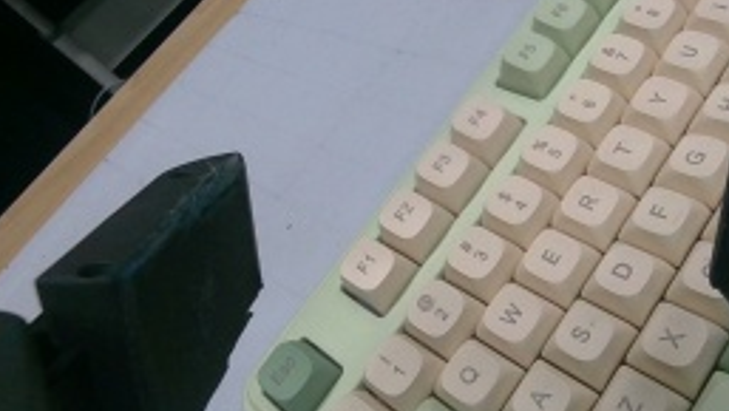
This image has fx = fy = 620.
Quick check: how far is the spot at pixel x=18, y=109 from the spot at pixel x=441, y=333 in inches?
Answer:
Estimated: 64.1 inches.
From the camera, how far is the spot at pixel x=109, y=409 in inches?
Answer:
It's roughly 3.0 inches from the lens.
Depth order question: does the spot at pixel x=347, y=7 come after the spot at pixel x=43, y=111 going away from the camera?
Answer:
no
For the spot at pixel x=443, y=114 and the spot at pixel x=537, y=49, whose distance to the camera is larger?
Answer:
Probably the spot at pixel x=443, y=114.
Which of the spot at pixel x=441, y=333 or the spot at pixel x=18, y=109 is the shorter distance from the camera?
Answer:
The spot at pixel x=441, y=333 is the nearer one.
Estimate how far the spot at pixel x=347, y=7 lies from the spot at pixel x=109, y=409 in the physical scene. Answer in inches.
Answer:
It's about 11.7 inches.
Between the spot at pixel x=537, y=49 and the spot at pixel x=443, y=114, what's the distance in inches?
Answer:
Close to 2.7 inches.
